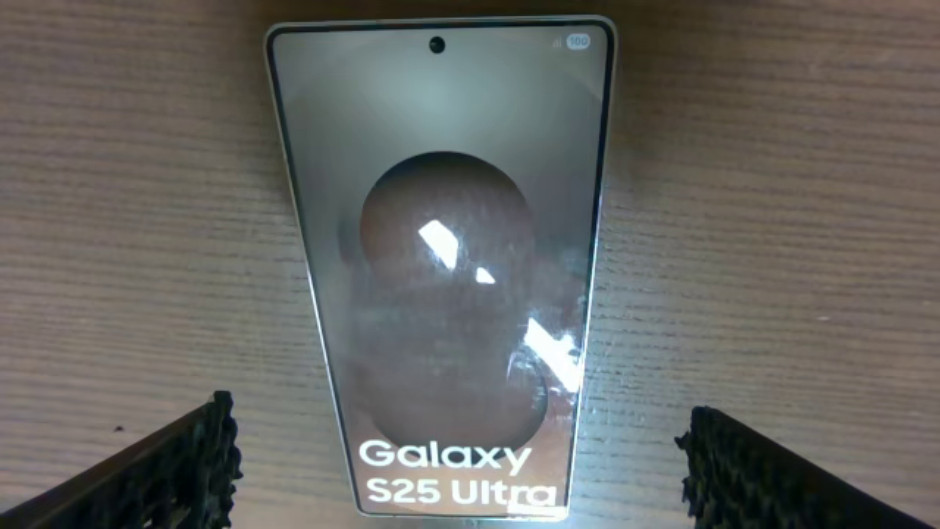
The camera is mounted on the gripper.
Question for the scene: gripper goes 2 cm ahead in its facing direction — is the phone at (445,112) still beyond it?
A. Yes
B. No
A
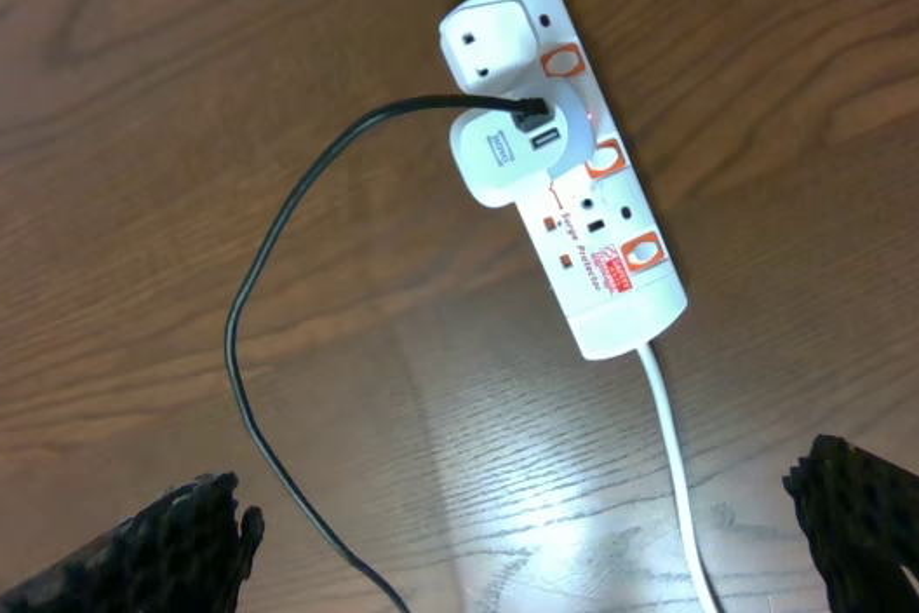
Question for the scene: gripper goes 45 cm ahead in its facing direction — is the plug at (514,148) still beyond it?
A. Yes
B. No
B
